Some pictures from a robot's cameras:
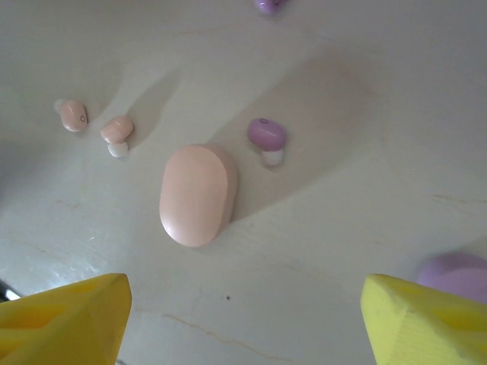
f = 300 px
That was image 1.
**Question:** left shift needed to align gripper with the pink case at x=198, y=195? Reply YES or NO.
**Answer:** YES

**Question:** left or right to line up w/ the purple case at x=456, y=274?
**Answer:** right

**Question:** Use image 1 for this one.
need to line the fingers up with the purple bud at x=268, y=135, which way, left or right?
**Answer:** right

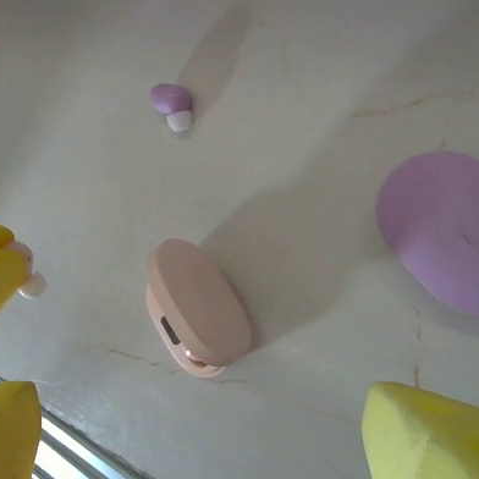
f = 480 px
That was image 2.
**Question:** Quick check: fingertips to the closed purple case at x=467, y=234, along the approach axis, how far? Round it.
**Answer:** 7 cm

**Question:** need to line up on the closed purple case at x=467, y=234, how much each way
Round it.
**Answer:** right 9 cm; up 0 cm

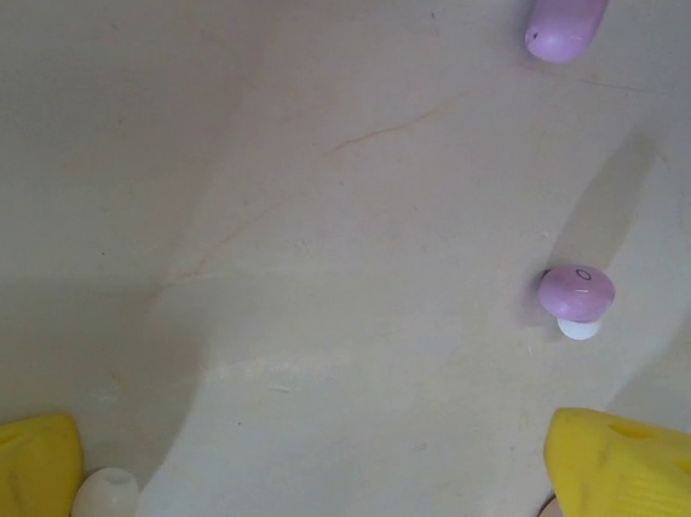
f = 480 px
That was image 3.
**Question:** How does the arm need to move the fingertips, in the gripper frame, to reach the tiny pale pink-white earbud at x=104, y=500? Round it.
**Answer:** left 4 cm; down 1 cm; back 1 cm

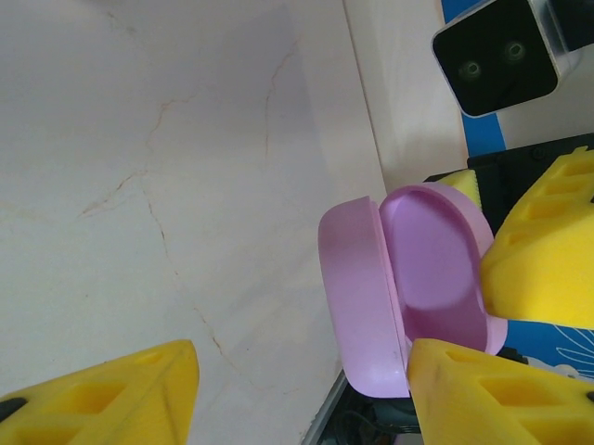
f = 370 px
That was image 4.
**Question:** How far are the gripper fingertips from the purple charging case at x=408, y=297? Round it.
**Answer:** 4 cm

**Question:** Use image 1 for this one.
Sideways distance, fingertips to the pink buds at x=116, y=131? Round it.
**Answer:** left 8 cm

